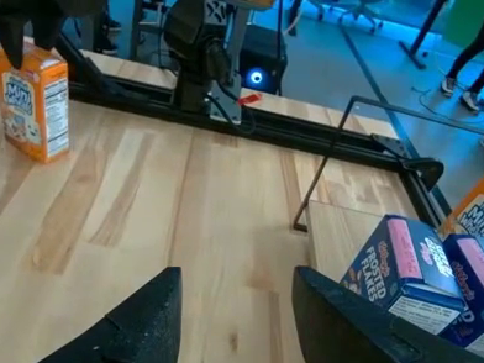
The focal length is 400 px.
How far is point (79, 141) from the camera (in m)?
0.554
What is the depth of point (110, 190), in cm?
49.1
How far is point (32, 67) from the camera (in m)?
0.429
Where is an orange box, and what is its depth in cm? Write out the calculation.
Position in the image: (33, 85)
Opposite edges: (26, 39), (44, 161)
Size in pixels = sqrt((44 - 26)**2 + (161 - 39)**2) = 123 px
Actual size ~ 14.0 cm
Depth = focal length * actual size / size in pixels = 400 * 14.0 / 123 = 45.5 cm
